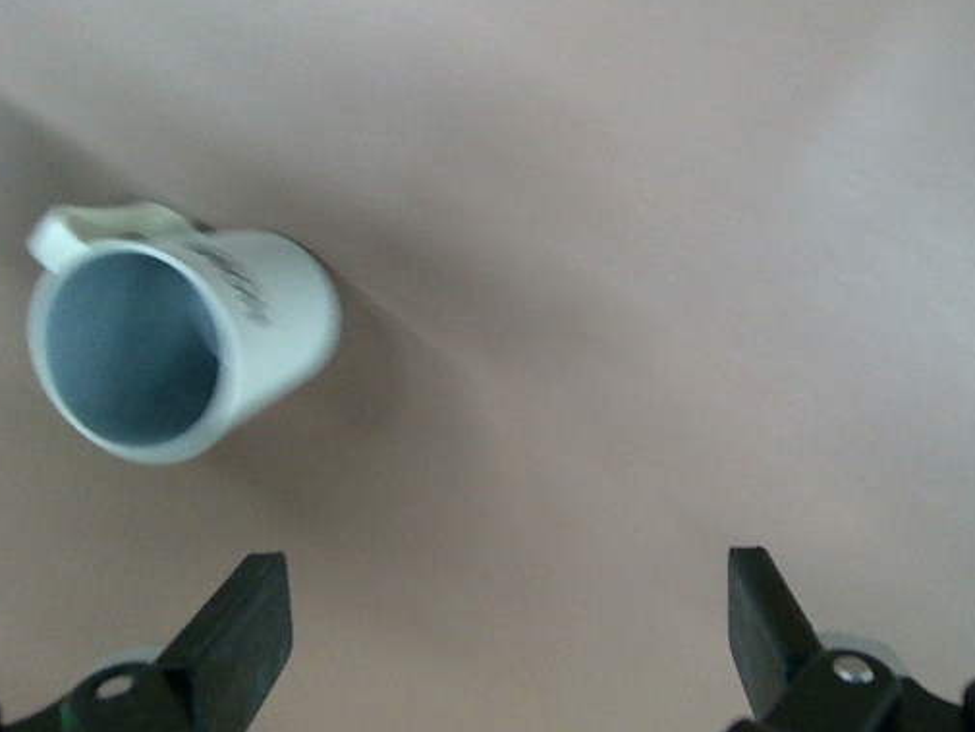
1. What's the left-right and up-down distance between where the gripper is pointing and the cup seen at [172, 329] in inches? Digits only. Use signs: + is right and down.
-6.3, -0.9
